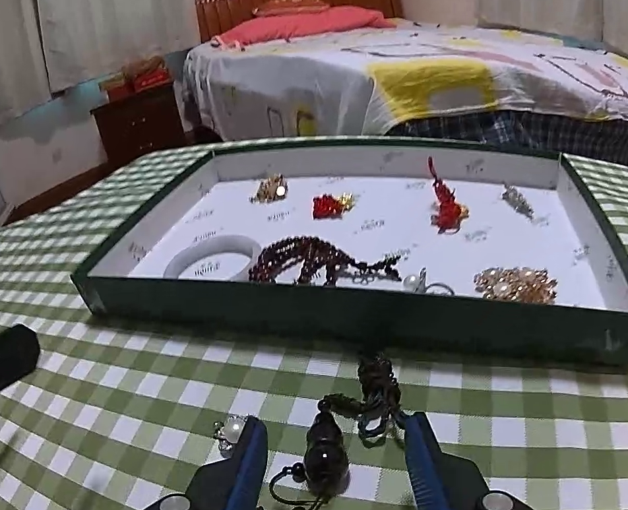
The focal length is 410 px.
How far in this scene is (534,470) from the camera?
4.80 inches

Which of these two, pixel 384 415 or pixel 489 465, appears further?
pixel 384 415

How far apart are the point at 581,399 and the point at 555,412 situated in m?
0.017

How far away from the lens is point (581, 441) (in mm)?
127

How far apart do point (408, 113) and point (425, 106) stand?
3.6 cm

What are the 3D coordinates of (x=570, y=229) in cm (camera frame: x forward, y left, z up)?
(25.4, -18.6, 2.6)

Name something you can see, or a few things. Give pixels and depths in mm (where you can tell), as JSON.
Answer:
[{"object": "white bangle", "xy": [213, 263]}, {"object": "dark gourd-shaped bead pendant", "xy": [326, 456], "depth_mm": 130}, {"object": "green tray", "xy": [365, 321], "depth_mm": 181}, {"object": "knotted tassel", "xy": [378, 397], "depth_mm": 157}]

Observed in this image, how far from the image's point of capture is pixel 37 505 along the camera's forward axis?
0.131 metres

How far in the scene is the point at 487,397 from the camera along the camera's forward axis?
0.155m

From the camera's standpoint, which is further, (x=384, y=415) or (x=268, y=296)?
(x=268, y=296)

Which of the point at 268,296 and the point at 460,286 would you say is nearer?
the point at 268,296

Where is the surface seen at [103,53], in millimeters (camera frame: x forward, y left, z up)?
(1879, 1191, 1199)

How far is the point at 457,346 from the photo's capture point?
0.573 ft

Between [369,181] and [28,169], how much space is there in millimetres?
2570

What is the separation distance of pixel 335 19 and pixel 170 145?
111.3 centimetres

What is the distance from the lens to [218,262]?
0.272m

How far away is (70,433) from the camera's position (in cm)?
16.7

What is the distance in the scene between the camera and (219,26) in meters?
2.125
